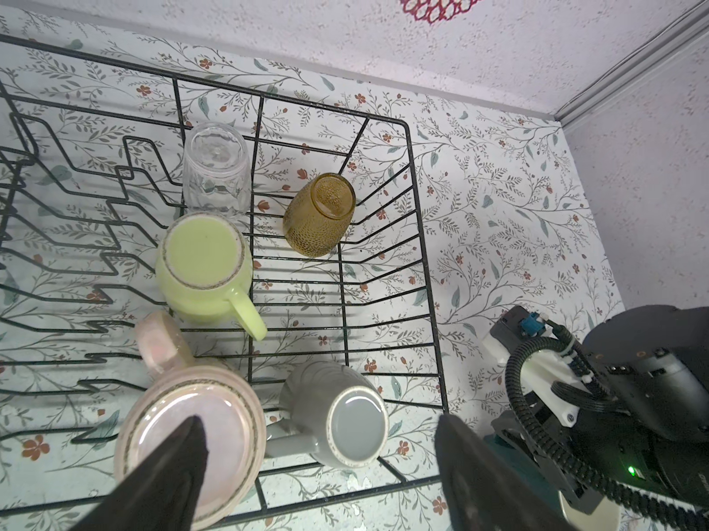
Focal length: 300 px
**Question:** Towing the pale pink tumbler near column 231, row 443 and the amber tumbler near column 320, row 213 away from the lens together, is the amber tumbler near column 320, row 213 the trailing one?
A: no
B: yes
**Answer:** A

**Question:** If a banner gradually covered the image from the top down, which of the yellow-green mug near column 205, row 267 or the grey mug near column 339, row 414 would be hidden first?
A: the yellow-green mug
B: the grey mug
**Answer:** A

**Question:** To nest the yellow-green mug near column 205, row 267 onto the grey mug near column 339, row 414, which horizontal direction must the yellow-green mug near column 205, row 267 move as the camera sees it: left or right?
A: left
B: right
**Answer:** B

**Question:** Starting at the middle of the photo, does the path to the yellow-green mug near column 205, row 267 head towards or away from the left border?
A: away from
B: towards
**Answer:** B

